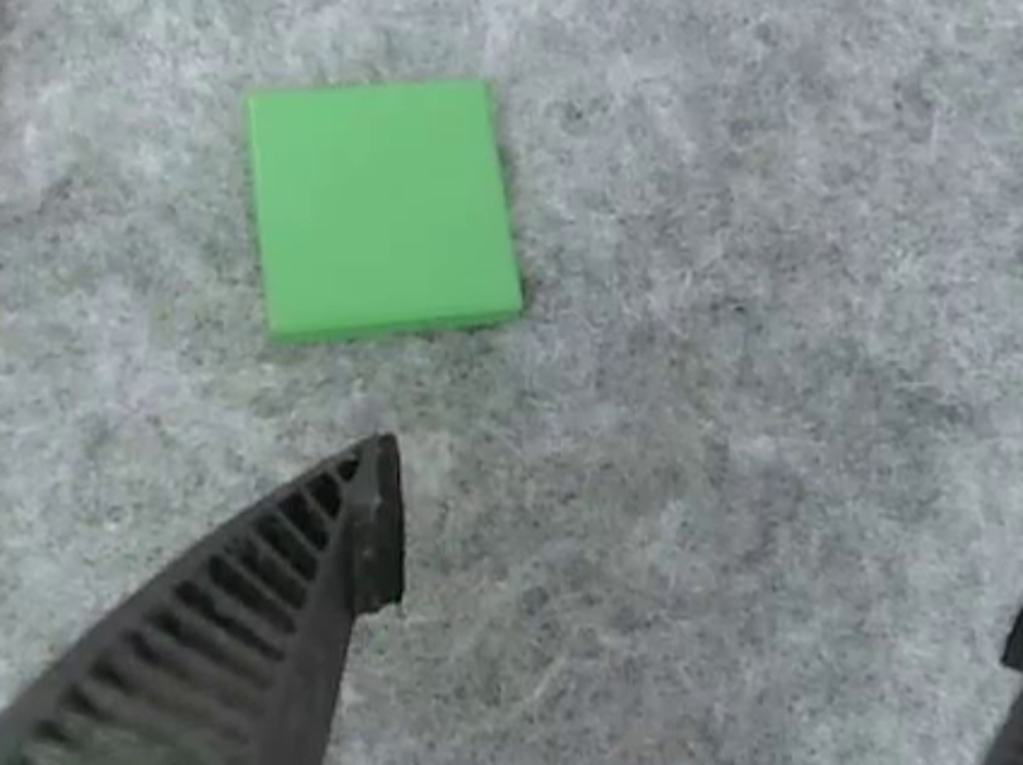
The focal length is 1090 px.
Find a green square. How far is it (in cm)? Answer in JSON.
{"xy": [386, 205], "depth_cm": 15.6}
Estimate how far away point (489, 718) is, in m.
0.149
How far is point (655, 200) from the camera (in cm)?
17.2
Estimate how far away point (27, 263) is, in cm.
15.3
